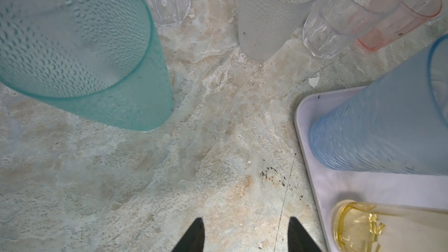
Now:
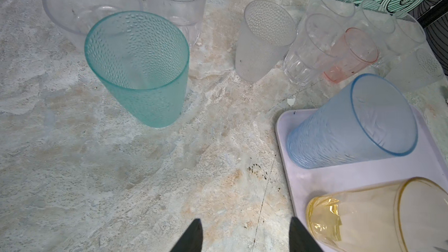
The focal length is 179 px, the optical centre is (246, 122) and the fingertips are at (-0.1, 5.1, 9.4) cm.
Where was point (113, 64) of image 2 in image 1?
[59, 56]
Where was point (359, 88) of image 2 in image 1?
[439, 58]
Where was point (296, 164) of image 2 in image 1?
[323, 164]
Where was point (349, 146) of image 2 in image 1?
[413, 154]
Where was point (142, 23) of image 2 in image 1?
out of view
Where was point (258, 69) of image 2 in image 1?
[268, 43]
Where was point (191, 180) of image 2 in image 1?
[190, 193]
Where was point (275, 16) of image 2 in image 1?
out of view
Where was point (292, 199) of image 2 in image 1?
[319, 209]
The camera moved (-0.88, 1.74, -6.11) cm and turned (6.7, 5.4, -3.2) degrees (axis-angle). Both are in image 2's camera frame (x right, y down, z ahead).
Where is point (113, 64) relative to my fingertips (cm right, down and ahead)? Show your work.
Same point in image 1: (59, 56)
Lens distortion: small
Corrected for the turn = (59, 56) rotated by (-6.7, -5.4, 3.2) degrees = (33, 62)
Parallax in x = 33 - 113 = -80 px
Pixels from centre = 33 - 246 = -213 px
Depth = (focal length * move right - pixels from centre * move ahead) / parallax = (179 * (-0.88) - (-213) * (-6.11)) / (-80) = (-157.52 - 1301.43) / (-80) = -1458.95 / (-80) = 18.2 cm
Right of the camera: about -13.5 cm
Down from the camera: about -5.6 cm
From the fingertips = (right, down, depth) - fingertips = (-13.5, -5.6, 18.2) - (-0.1, 5.1, 9.4) = (-13.4, -10.7, 8.8) cm
Would the fingertips close on that exact spot? no
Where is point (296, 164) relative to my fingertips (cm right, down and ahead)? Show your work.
Same point in image 1: (323, 164)
Lens distortion: small
Corrected for the turn = (323, 164) rotated by (-6.7, -5.4, 3.2) degrees = (303, 189)
Parallax in y = 189 - 164 = 25 px
Pixels from centre = 189 - 122 = 67 px
Depth = (focal length * move down - pixels from centre * move ahead) / parallax = (179 * 1.74 - 67 * (-6.11)) / 25 = (311.46 - (-409.37)) / 25 = 720.83 / 25 = 28.8 cm
Right of the camera: about 8.1 cm
Down from the camera: about 6.2 cm
From the fingertips = (right, down, depth) - fingertips = (8.1, 6.2, 28.8) - (-0.1, 5.1, 9.4) = (8.2, 1.1, 19.4) cm
Would the fingertips close on that exact spot? no
